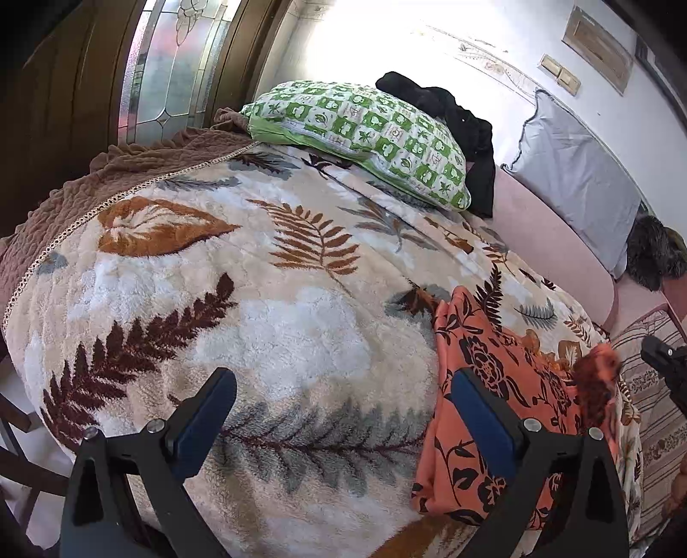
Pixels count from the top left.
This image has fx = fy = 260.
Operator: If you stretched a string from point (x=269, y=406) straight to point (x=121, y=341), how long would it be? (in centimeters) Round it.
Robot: I'd say 11 centimeters.
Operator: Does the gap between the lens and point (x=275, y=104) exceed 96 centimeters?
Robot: No
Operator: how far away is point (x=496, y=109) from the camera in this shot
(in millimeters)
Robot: Its depth is about 600 millimeters.
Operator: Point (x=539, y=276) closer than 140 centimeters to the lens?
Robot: Yes
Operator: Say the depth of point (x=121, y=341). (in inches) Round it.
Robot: The camera is 5 inches from point (x=121, y=341).
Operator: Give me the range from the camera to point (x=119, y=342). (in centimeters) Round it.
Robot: 13 centimeters, roughly.
